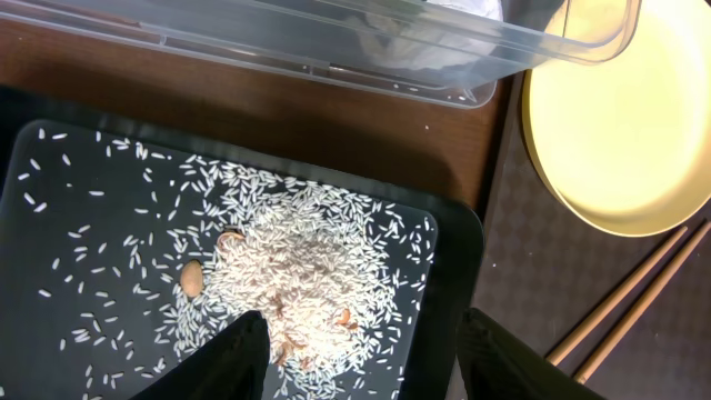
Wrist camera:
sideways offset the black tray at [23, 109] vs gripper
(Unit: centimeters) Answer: 17cm to the left, more or less.
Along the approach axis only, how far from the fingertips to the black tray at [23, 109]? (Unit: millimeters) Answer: That'd be 108mm.
